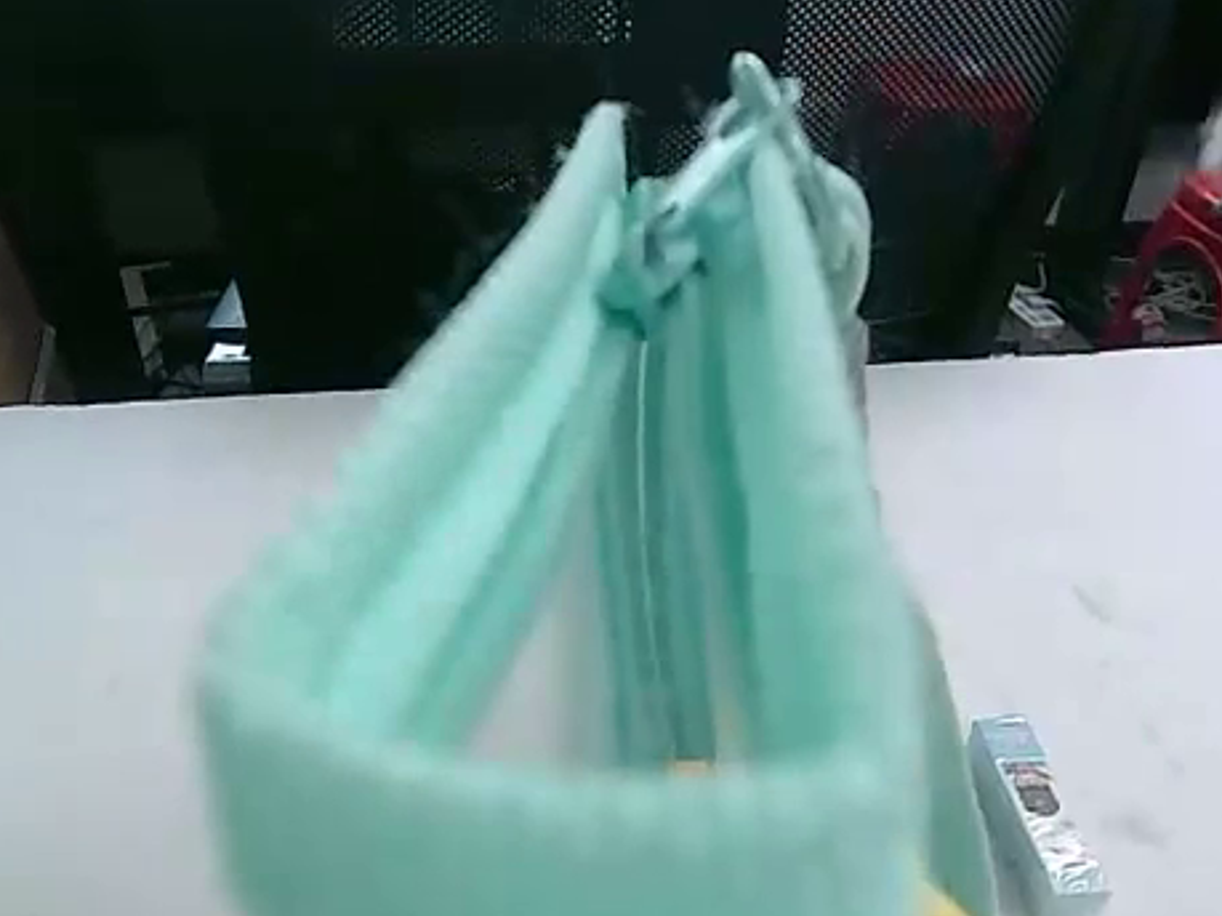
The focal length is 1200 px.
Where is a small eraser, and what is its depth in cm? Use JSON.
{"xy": [1052, 866], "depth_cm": 30.3}
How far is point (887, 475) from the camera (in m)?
0.47
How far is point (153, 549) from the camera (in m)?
0.42
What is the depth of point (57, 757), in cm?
34.2
